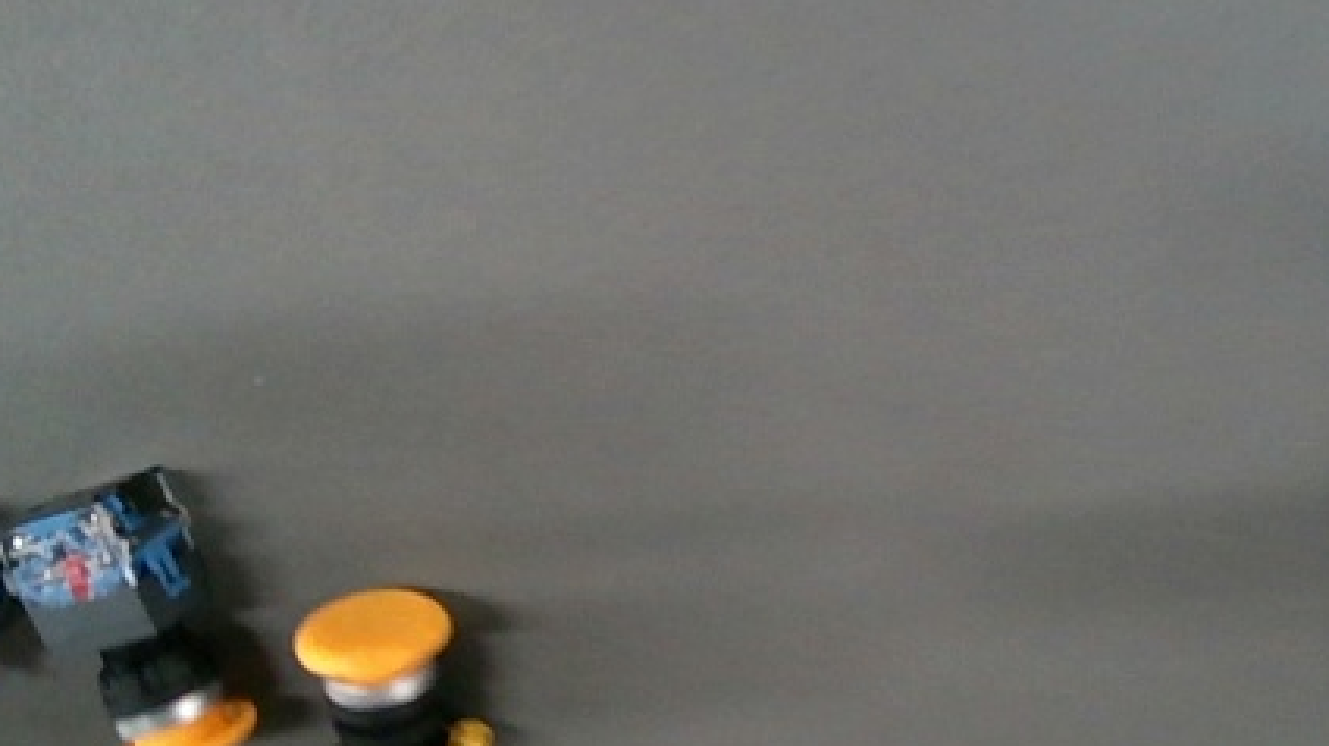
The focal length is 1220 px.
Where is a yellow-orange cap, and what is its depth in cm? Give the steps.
Position in the image: (374, 634)
Endpoints: (293, 650), (453, 623)
Span in the image = sqrt((453 - 293)^2 + (650 - 623)^2) = 162 px
True span: about 4.1 cm
Depth = focal length * true span / span in the image = 1220 * 4.1 / 162 = 30.9 cm
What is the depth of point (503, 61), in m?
0.287
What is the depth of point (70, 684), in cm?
35.4
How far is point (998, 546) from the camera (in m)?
0.316
